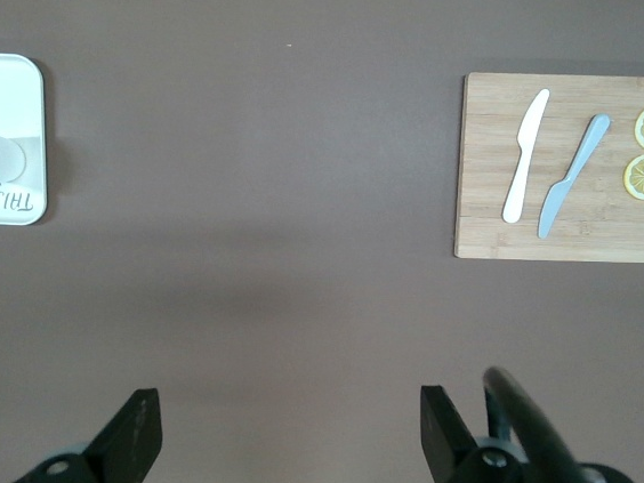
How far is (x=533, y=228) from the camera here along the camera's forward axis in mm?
582

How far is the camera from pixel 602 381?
2.042 feet

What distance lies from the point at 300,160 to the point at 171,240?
0.205 m

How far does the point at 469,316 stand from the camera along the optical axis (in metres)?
0.609

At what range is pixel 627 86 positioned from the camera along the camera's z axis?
55.8 centimetres

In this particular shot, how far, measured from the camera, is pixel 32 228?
1.948 ft

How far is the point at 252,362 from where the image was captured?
619 millimetres

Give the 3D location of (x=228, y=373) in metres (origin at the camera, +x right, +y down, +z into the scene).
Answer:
(-0.131, 0.186, 0.621)

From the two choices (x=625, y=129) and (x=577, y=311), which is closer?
(x=625, y=129)

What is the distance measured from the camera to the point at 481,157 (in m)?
0.568

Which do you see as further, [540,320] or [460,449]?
[540,320]

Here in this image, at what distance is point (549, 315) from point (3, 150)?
2.437ft

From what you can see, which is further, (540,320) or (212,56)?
(540,320)

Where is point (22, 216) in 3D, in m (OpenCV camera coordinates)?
(-0.403, -0.034, 0.585)

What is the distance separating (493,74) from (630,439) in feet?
1.797

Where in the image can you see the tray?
(1, 83)

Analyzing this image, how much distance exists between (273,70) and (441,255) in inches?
12.97

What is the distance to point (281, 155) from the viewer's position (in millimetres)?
580
